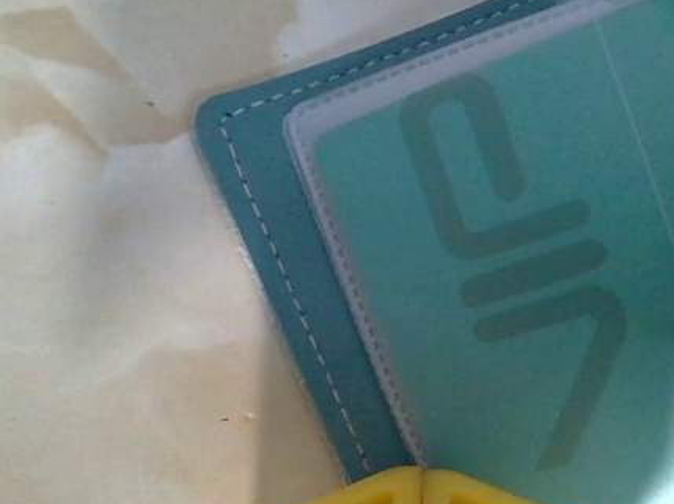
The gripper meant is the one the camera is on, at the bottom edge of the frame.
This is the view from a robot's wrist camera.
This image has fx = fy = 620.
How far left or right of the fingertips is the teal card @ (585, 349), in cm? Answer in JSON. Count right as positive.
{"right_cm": 2}

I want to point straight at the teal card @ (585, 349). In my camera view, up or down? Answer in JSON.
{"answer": "up"}

